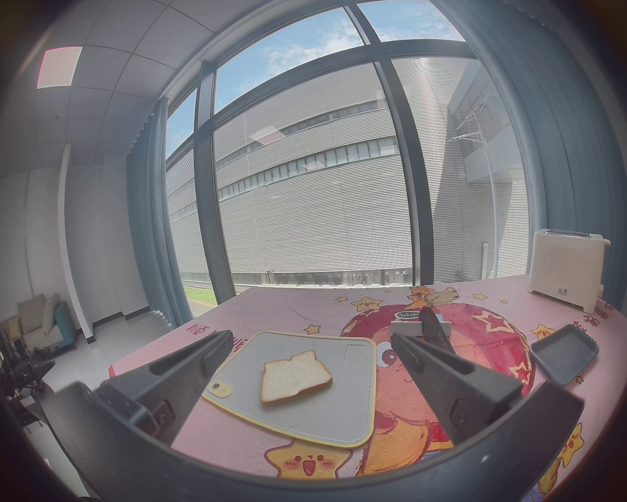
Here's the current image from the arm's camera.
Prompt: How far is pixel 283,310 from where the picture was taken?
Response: Around 387 millimeters

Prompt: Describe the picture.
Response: A gripper faces a table with a pink cartoon tablecloth, holding a slice of bread on a cutting board, a white toaster and a dark tray, in front of a large curved-looking window.

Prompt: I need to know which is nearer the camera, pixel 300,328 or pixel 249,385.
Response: Pixel 249,385

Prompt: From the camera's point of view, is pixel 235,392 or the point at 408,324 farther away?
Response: The point at 408,324

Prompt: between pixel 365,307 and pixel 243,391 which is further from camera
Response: Pixel 365,307

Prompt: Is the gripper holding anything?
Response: No, the gripper is open and nothing is between its fingers.

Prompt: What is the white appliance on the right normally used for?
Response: It is normally used for toasting slices of bread.

